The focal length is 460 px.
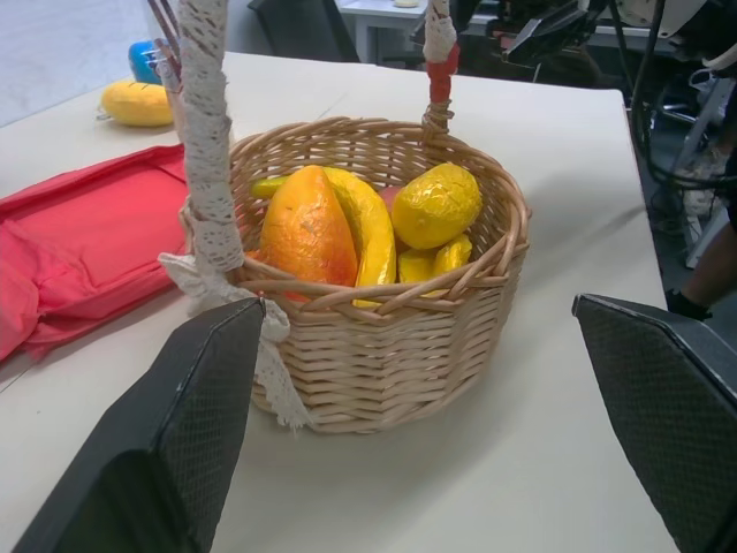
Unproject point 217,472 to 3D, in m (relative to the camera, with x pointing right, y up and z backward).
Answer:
(-0.024, -0.031, -0.071)

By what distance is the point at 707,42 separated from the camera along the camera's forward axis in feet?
1.052

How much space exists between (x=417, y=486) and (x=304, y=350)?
99 millimetres

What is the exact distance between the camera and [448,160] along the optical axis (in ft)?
1.041

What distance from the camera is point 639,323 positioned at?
0.078m

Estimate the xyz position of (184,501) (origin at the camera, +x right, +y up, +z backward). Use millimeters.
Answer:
(-25, -31, -62)

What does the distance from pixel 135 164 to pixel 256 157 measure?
0.790ft

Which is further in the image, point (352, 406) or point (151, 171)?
point (151, 171)

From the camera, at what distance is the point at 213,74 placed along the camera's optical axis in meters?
0.144

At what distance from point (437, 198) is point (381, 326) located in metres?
0.104

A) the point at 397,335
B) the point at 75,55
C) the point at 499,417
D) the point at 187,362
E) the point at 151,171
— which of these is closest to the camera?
the point at 187,362

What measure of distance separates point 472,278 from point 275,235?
11.1 centimetres

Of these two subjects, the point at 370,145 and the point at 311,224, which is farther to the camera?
the point at 370,145

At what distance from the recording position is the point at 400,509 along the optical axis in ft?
0.731

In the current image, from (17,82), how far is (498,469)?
748mm

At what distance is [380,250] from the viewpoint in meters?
0.265

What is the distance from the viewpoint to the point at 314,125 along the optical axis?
12.18 inches

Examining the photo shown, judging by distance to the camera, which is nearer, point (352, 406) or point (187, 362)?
point (187, 362)

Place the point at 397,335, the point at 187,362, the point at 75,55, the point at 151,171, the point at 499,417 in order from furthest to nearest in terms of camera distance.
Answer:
the point at 75,55 > the point at 151,171 > the point at 499,417 > the point at 397,335 > the point at 187,362

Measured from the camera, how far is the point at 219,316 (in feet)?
0.275

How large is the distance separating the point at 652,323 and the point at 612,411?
2.3cm

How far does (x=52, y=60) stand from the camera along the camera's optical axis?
0.635 m

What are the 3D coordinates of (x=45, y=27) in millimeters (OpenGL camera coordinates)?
(-445, 349, -617)
